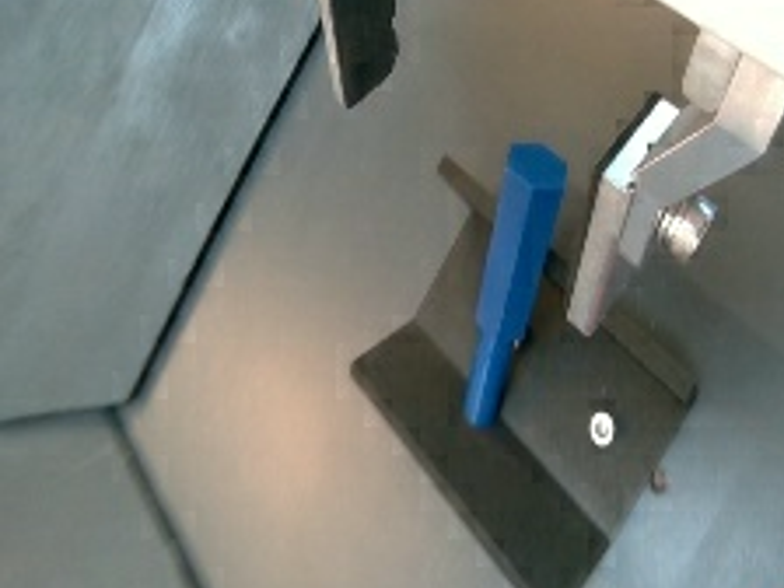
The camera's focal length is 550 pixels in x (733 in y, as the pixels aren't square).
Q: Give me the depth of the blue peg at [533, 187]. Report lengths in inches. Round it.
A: 7 in.
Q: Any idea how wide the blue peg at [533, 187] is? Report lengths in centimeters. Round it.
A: 2 cm.
